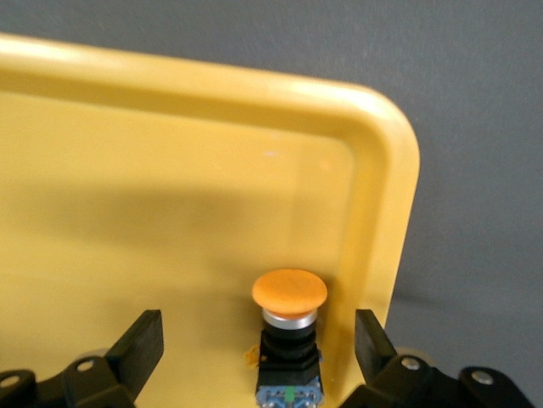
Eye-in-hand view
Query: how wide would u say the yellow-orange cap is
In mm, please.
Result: 38 millimeters.
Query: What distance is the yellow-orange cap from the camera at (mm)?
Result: 165 millimeters.
